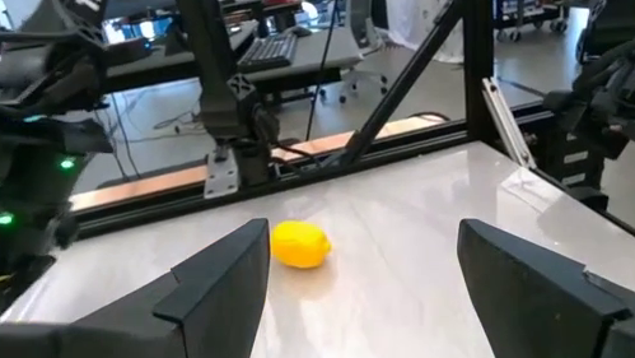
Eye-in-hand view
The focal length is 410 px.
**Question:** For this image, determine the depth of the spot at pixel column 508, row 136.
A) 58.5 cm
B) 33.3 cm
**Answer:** A

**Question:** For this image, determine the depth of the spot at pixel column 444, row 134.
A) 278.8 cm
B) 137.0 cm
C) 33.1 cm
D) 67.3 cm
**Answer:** D

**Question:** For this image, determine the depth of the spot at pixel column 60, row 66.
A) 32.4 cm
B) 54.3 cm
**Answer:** A

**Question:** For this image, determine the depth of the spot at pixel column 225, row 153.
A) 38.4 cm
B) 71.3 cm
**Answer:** B

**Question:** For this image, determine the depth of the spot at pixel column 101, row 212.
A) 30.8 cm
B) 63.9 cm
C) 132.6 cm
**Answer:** B

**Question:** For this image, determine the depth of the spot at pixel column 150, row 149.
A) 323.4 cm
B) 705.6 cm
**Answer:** A

